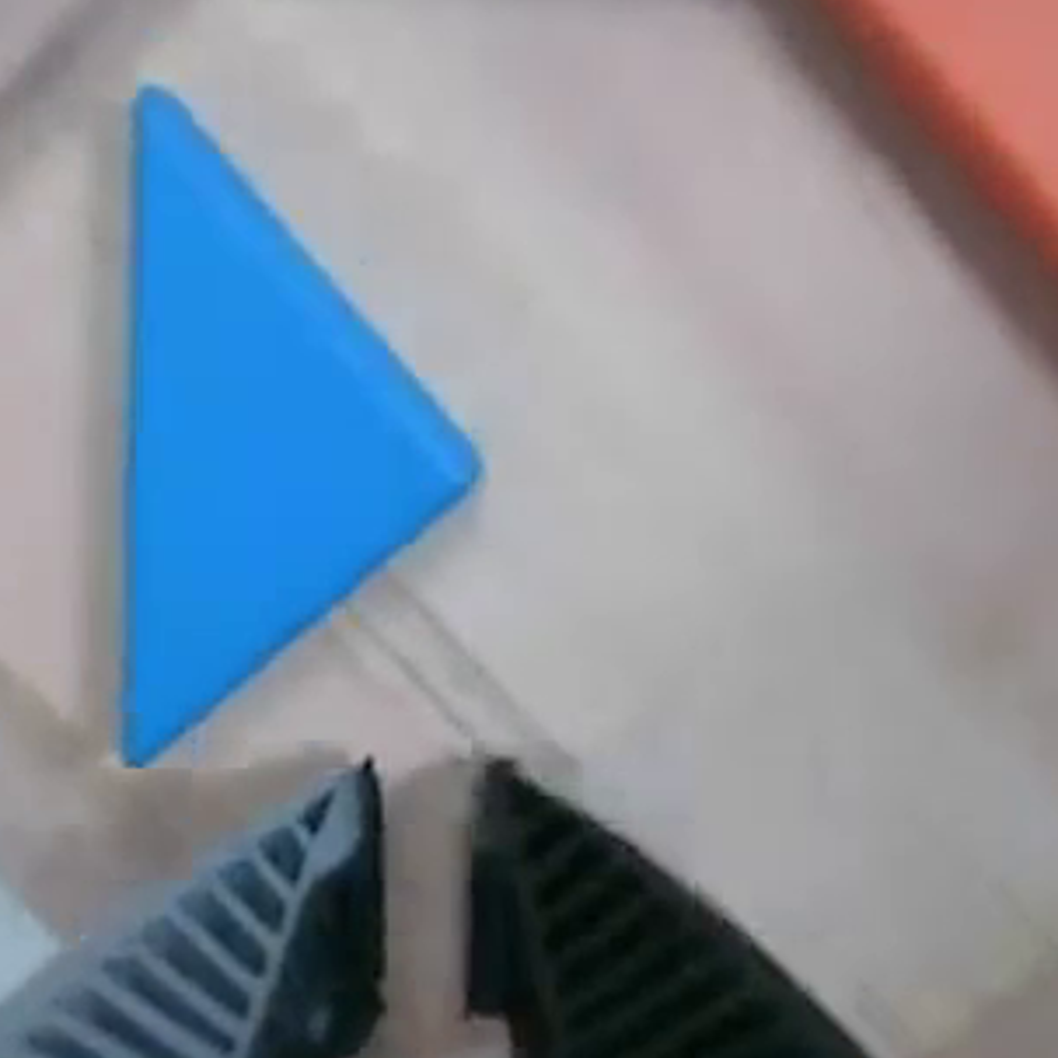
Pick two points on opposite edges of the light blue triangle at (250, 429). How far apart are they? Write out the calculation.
Real size ≈ 2.5 cm
Opposite edges: (123, 425), (468, 437)
Size in pixels = √((468 - 123)² + (437 - 425)²) = 345 px
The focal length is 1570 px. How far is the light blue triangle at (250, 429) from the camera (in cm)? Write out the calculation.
Depth = focal length · real size / size in pixels = 1570 · 2.5 / 345 = 11.4 cm
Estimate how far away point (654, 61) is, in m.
0.110
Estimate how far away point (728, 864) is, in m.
0.123
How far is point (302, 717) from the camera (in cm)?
12.2
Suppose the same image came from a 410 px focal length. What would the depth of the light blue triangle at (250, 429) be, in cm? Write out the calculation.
Depth = focal length · real size / size in pixels = 410 · 2.5 / 345 = 3.0 cm
